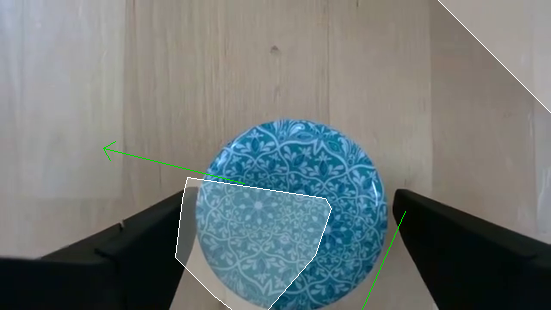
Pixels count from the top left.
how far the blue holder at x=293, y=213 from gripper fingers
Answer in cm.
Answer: 2.3
